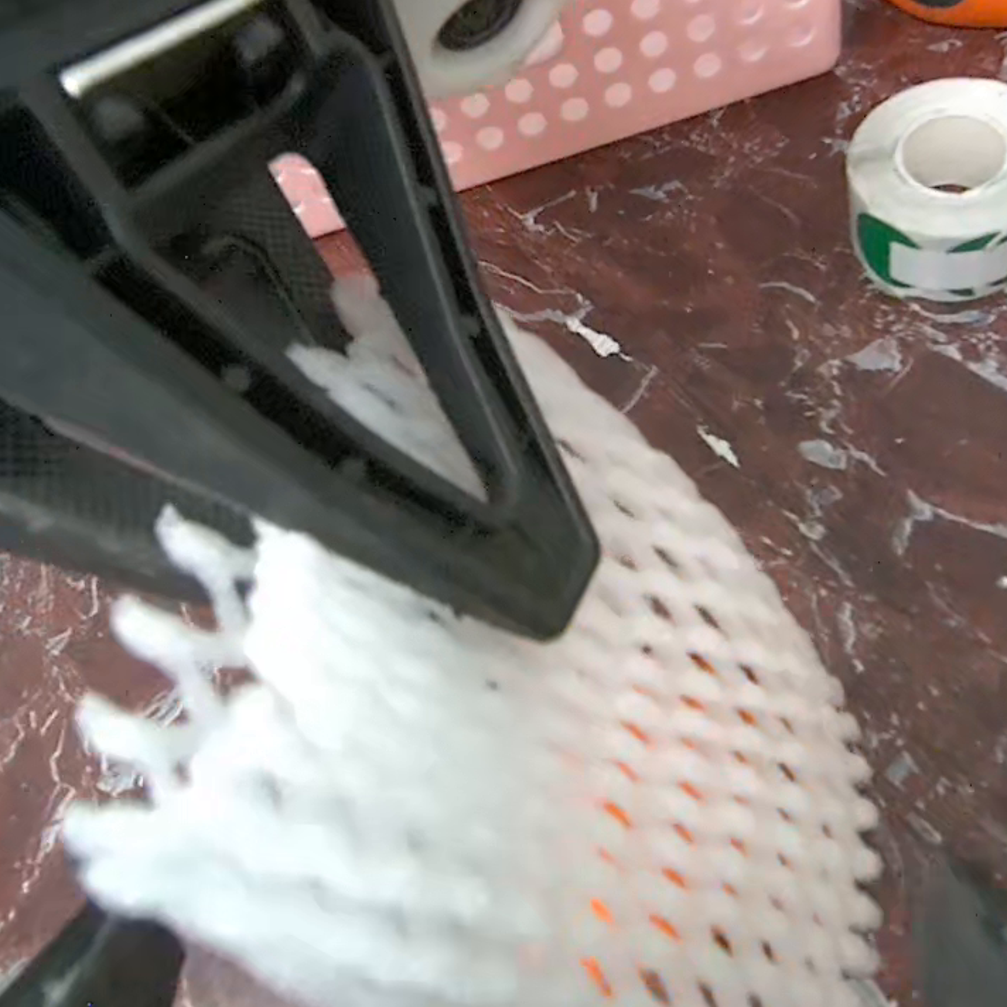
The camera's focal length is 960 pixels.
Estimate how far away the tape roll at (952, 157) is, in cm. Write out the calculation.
Physical span: about 5.8 cm
Opposite edges: (957, 79), (957, 300)
Span in the image = 300 - 79 = 221 px
Depth = focal length * physical span / span in the image = 960 * 5.8 / 221 = 25.2 cm
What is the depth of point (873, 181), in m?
0.261
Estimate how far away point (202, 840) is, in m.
0.086
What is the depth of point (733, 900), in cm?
11.2
